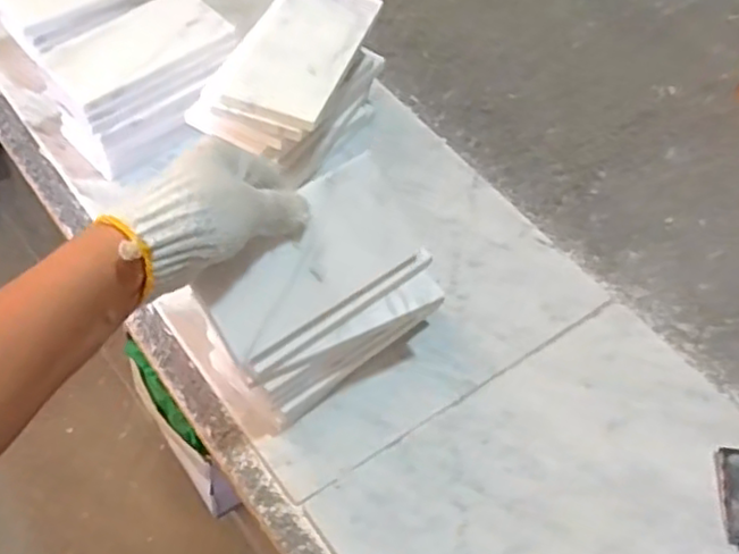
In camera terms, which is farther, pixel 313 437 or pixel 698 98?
pixel 698 98

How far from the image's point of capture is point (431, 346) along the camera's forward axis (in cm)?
57.6

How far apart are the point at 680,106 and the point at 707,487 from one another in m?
0.403

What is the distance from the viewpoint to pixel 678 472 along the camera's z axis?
1.752ft

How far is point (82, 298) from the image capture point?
35.1 centimetres

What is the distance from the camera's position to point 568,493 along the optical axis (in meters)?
0.512

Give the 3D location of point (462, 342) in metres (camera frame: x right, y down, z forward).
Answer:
(0.069, 0.053, 0.581)

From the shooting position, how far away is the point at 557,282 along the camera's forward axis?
0.628 metres

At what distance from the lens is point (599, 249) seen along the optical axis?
26.21 inches

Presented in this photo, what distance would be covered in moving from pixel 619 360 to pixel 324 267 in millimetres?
254

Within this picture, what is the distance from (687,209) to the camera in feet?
2.305

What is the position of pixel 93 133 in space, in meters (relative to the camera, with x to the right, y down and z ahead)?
(-0.227, -0.116, 0.599)

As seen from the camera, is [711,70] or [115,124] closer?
[115,124]

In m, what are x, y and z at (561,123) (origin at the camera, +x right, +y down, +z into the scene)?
(0.176, -0.140, 0.756)

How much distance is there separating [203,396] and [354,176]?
194 mm

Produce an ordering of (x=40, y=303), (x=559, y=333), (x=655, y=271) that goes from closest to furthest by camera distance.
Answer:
(x=40, y=303), (x=559, y=333), (x=655, y=271)

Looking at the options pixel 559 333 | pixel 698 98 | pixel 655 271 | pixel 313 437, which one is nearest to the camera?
pixel 313 437

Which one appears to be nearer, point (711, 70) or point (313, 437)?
point (313, 437)

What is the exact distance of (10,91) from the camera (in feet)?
2.287

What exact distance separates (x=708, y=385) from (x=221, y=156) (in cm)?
40.1

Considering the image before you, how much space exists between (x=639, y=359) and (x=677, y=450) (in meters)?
0.075

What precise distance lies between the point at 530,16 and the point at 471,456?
20.82 inches

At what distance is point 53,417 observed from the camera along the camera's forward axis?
4.463 ft
